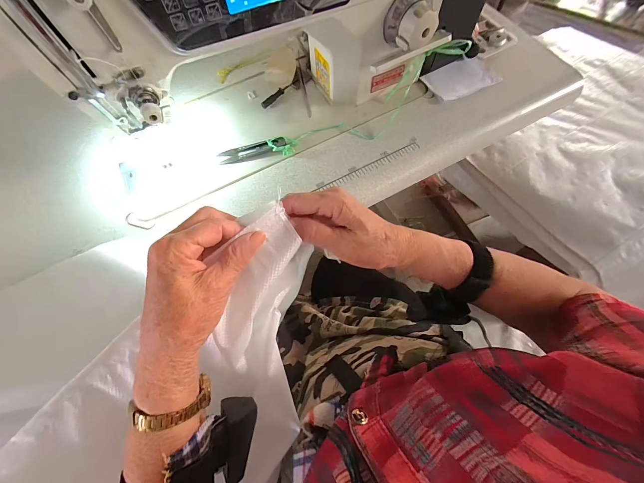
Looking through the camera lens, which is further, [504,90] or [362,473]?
[504,90]

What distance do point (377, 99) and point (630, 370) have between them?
0.400 metres

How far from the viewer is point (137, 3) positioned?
22.1cm

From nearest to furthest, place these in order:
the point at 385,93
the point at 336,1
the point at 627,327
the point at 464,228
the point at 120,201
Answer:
the point at 627,327 → the point at 336,1 → the point at 120,201 → the point at 385,93 → the point at 464,228

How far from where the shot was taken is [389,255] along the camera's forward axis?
252mm

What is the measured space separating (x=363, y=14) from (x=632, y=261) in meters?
0.536

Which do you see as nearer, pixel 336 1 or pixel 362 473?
pixel 362 473

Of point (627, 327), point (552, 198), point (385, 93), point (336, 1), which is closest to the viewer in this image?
point (627, 327)

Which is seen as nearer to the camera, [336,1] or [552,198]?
[336,1]

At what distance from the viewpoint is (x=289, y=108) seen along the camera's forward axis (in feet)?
1.367

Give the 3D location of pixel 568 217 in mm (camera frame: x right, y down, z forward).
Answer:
(423, -41, 480)

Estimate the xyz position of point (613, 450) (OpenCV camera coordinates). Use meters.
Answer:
(0.160, 0.114, 0.153)

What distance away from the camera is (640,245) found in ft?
1.417

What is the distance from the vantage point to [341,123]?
40.6 cm

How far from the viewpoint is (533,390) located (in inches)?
8.10

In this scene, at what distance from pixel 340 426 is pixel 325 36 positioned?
1.338 ft

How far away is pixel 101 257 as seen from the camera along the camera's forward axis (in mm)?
305

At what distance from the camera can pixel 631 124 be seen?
19.44 inches

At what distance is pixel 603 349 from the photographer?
0.209 metres

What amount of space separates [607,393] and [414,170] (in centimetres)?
28.9

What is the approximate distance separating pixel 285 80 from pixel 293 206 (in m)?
0.283

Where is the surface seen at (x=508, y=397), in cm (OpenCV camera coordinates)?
(13.9, 11.7, 20.9)

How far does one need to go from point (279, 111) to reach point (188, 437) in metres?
0.401
